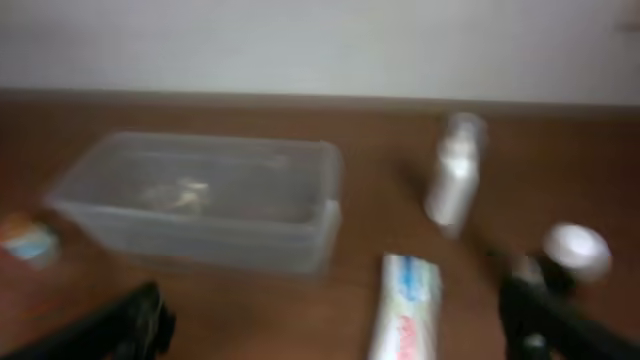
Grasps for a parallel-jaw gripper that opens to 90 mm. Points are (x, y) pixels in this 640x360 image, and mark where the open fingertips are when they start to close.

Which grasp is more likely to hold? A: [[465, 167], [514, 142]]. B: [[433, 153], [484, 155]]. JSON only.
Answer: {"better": "B", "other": "slips"}

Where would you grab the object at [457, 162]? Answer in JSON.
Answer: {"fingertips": [[433, 148], [484, 161]]}

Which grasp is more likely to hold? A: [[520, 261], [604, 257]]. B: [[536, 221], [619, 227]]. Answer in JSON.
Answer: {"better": "A", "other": "misses"}

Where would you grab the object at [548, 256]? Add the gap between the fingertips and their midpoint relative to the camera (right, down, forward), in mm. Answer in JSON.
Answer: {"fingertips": [[532, 240], [599, 283]], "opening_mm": 55, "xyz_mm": [213, 71, 278]}

